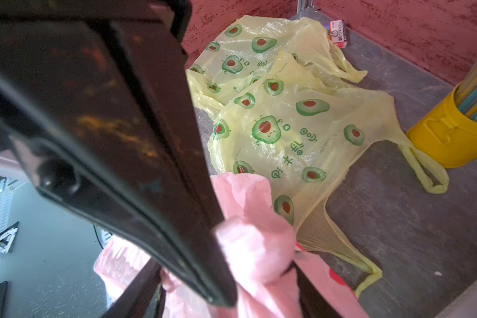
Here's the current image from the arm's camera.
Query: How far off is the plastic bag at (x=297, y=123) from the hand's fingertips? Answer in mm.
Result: approx 364 mm
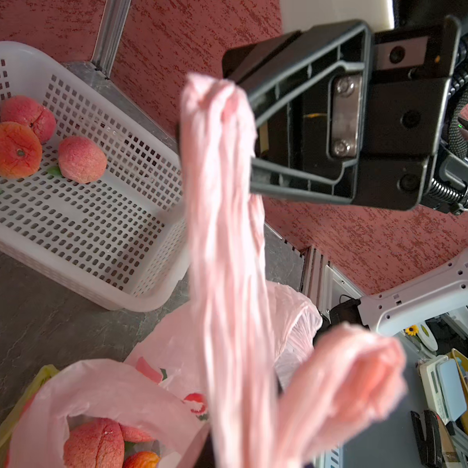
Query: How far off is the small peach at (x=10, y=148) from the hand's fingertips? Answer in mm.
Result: approx 413 mm
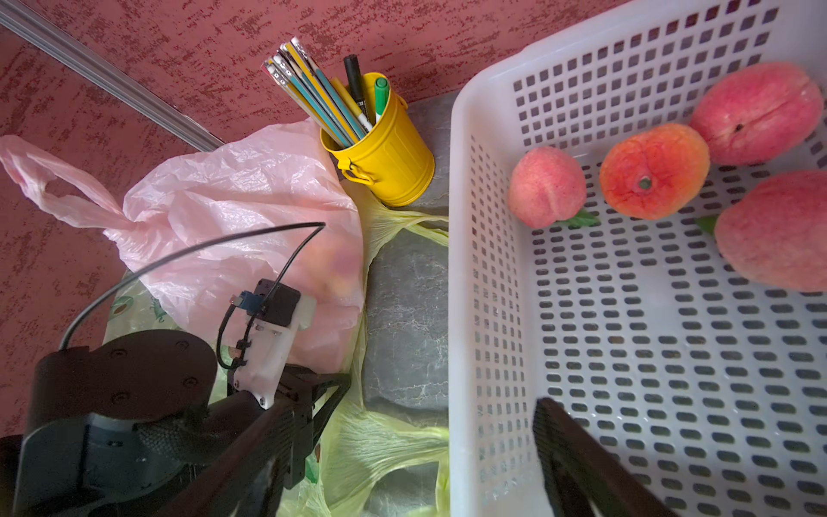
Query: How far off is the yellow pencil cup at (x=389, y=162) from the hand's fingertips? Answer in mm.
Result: approx 267 mm
